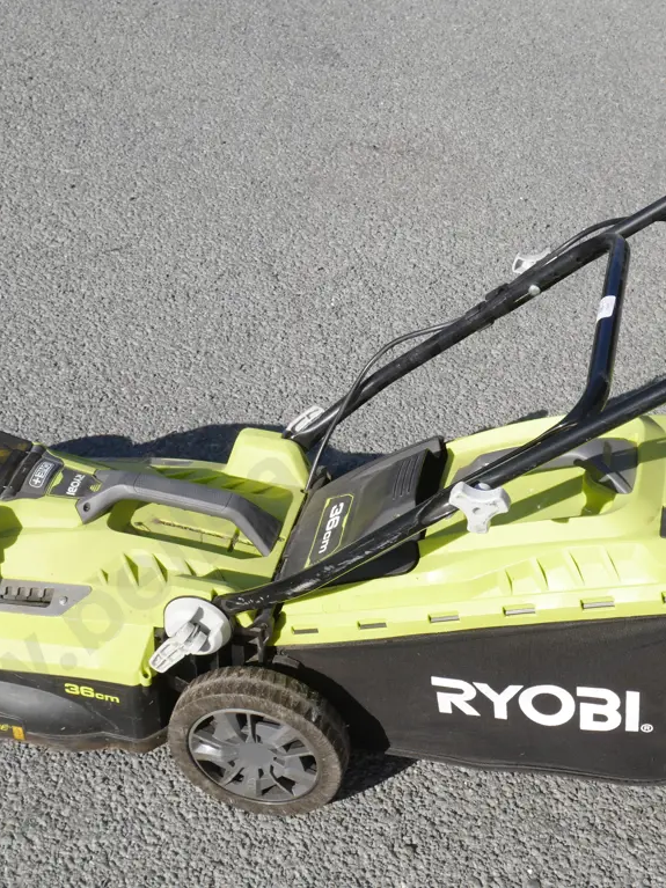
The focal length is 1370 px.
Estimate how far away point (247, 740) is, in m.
1.51
